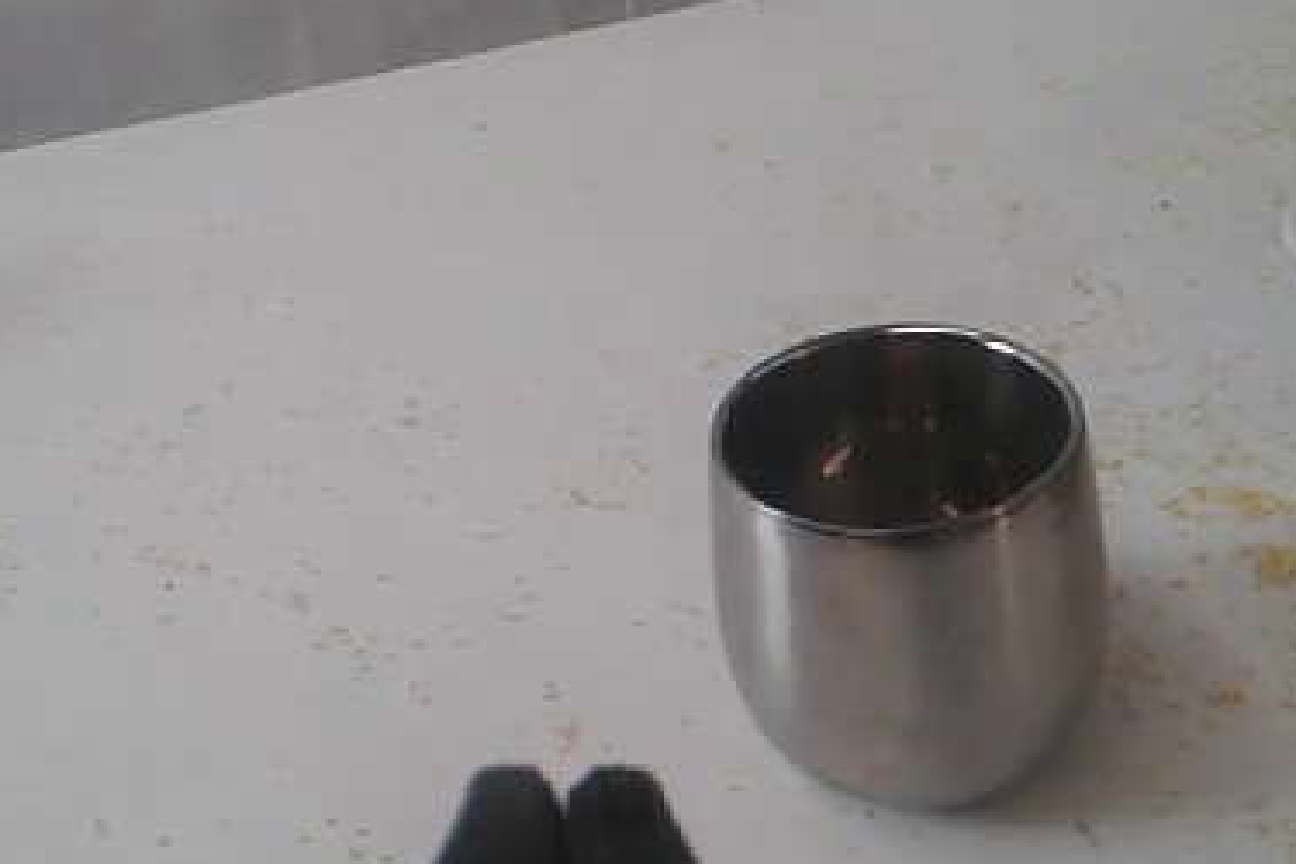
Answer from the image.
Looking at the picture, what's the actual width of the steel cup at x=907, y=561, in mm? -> 69
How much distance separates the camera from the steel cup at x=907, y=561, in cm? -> 28.2
